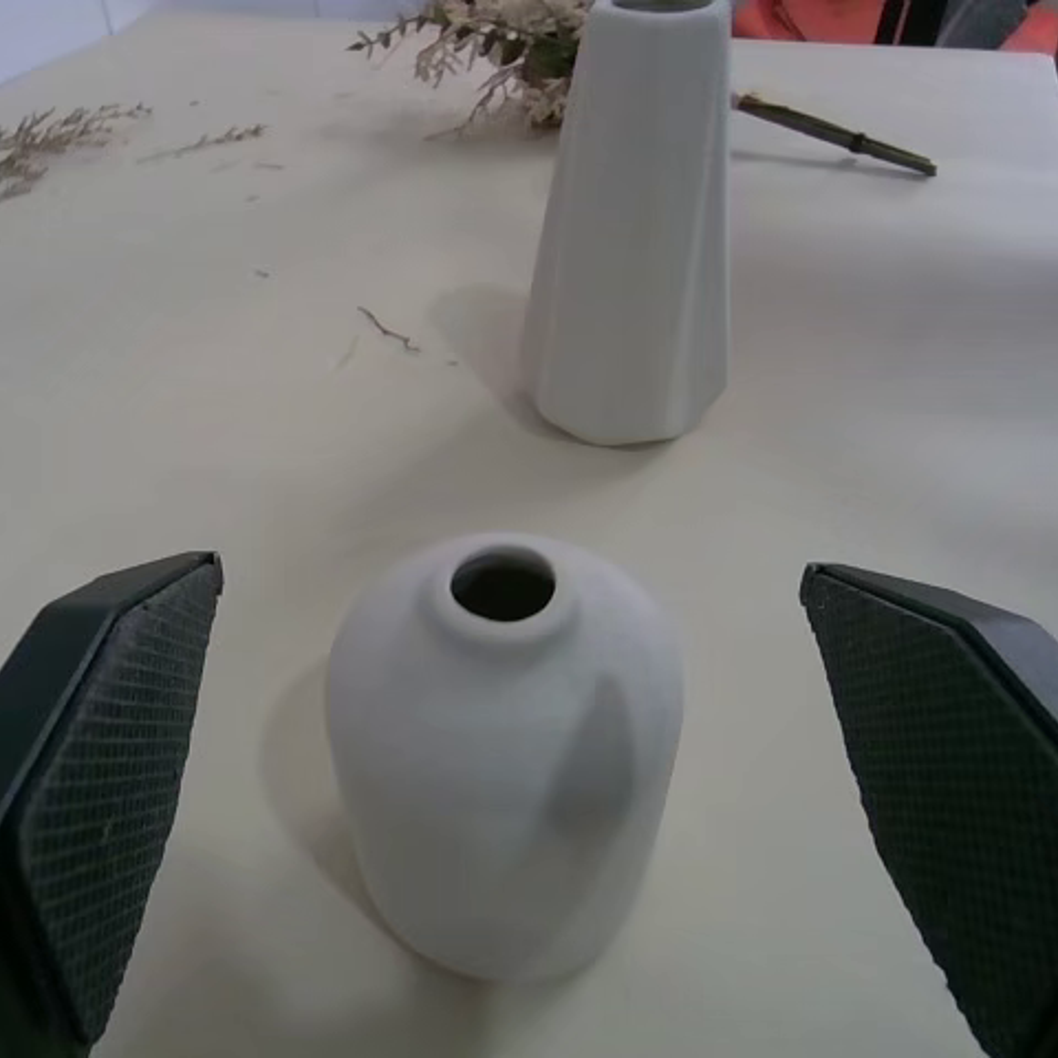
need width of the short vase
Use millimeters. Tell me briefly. Roughly 60 millimeters.
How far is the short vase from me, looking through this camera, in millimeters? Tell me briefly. It's about 134 millimeters away.
